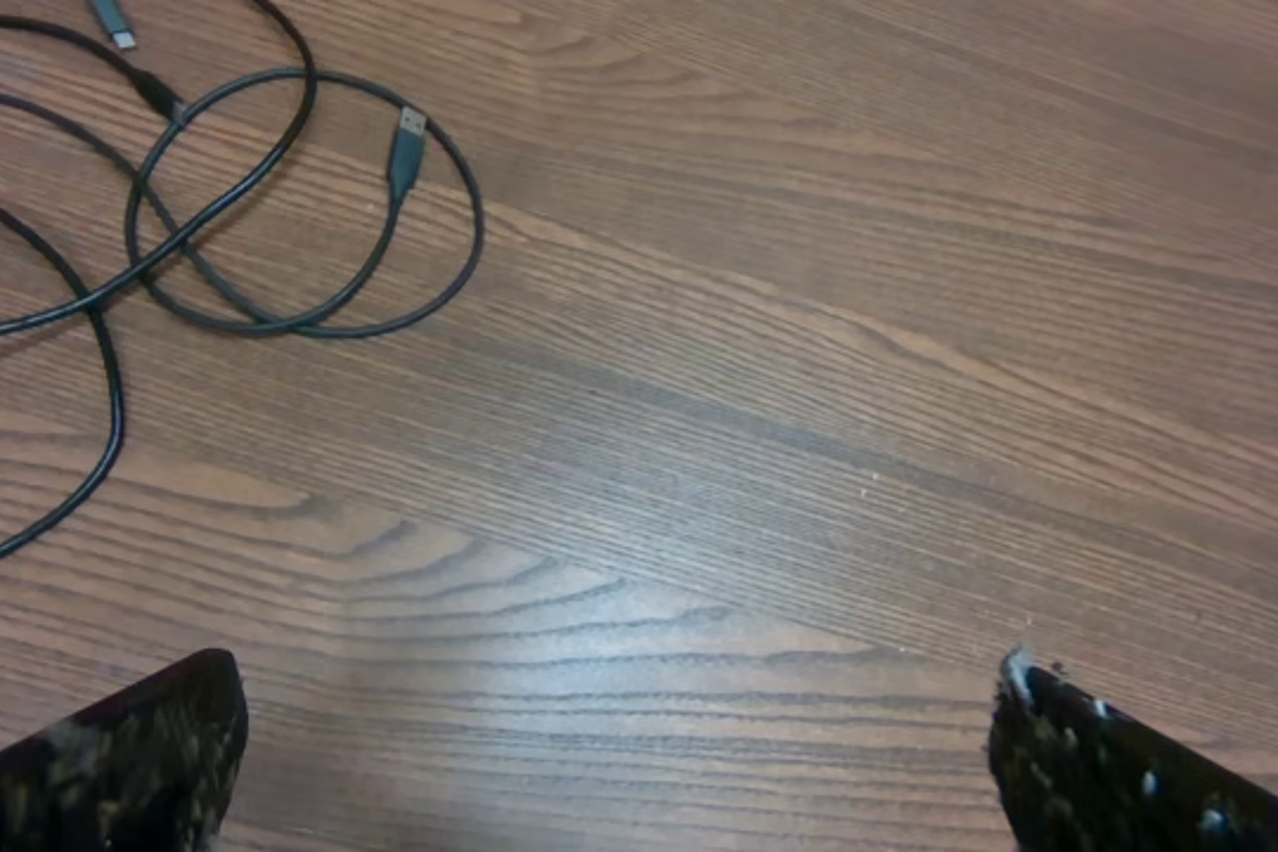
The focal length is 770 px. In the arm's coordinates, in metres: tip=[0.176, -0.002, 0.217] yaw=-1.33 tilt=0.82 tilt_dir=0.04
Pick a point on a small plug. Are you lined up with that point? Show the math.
Small plug: at (403, 166)
Going straight down, the gripper lands at: (503, 701)
Offset right in the picture ≈ -0.063 m
Offset up in the picture ≈ 0.242 m
Picture right, in the arm's axes = (cos(yaw), sin(yaw)) = (cos(-1.33), sin(-1.33)) = (0.238, -0.971)
Picture up, in the arm's axes = (-sin(yaw), cos(yaw)) = (0.971, 0.238)
Move = offset right * picture right + offset up * picture up = -0.063 * (0.238, -0.971) + 0.242 * (0.971, 0.238) = (0.220, 0.119) m
Goal = tip + move = (0.176, -0.002) + (0.220, 0.119) = (0.396, 0.117) m
Distance to move = sqrt(0.220^2 + 0.119^2) = 0.250 m
Lined up (within 0.02 m)? 0.250 >= 0.02, so no
